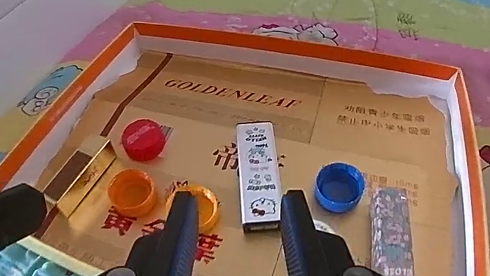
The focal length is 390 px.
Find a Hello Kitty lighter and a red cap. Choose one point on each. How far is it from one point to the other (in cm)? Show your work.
Hello Kitty lighter: pixel (255, 138), depth ≈ 25.8 cm
Red cap: pixel (142, 138), depth ≈ 26.3 cm
Offset across the image ≈ 7.7 cm
Depth offset = 26.3 - 25.8 = 0.5 cm
Straight-line distance = sqrt(offset across the image^2 + depth offset^2) = sqrt(7.7^2 + 0.5^2) = 7.7 cm
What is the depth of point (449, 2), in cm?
45.8
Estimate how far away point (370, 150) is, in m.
0.263
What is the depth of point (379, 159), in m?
0.256
